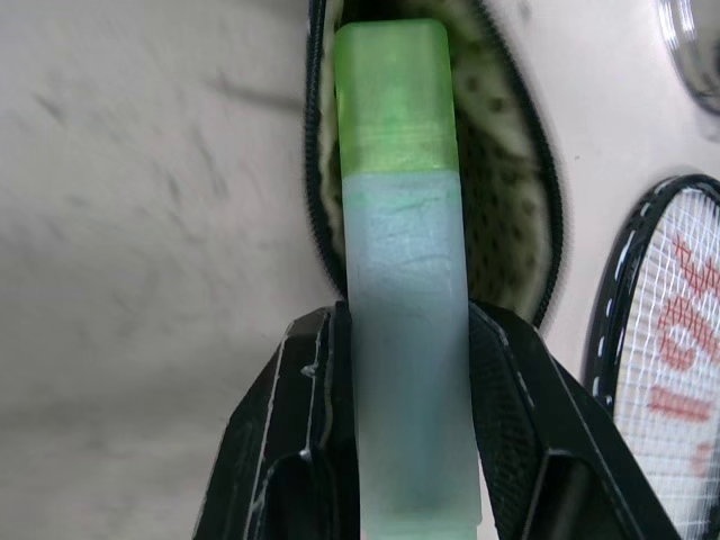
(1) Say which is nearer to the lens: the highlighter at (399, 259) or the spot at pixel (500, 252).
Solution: Of the two, the highlighter at (399, 259) and the spot at pixel (500, 252), the one nearest the camera is the highlighter at (399, 259).
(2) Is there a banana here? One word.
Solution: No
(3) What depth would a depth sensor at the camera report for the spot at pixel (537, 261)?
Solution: The spot at pixel (537, 261) has a depth from the camera of 0.108 m.
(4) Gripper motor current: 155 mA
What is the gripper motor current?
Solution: The gripper motor current is 155 mA.
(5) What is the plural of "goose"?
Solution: The plural of "goose" is "geese".
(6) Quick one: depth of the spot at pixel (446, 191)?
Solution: The camera is separated from the spot at pixel (446, 191) by 0.088 m.
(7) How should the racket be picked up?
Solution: By its handle, not the strings.
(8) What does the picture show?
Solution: A black gripper holds a pale stick-shaped item with a green cap over an open zippered pouch, with a racket lying to the right on a light surface.
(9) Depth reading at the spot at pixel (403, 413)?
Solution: The estimated depth of the spot at pixel (403, 413) from the camera is 0.085 m.
